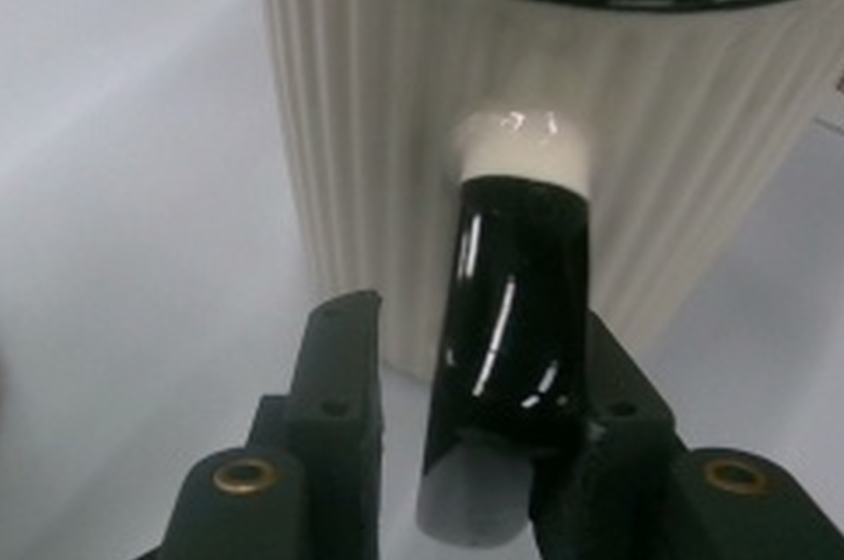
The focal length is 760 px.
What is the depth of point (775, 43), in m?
0.08
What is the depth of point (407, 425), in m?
0.15
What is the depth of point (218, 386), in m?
0.16
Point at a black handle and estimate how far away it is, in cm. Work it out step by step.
Position in the image: (506, 421)
Edges: (440, 355), (582, 372)
Apparent span = √((582 - 440)² + (372 - 355)²) = 143 px
Real span ≈ 1.2 cm
Distance from the camera = focal length × real span / apparent span = 760 × 1.2 / 143 = 6.4 cm
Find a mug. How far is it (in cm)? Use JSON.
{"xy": [558, 54], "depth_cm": 7.7}
